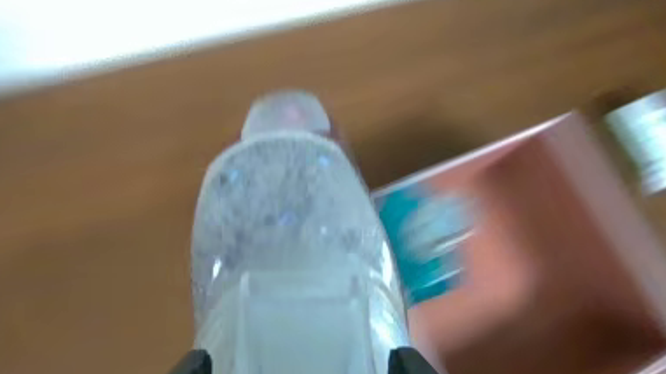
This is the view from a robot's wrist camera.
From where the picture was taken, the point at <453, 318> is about 49.3 cm away.
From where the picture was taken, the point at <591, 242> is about 46.8 cm away.
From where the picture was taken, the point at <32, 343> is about 43.8 cm away.
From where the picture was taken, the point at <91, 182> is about 48.8 cm away.
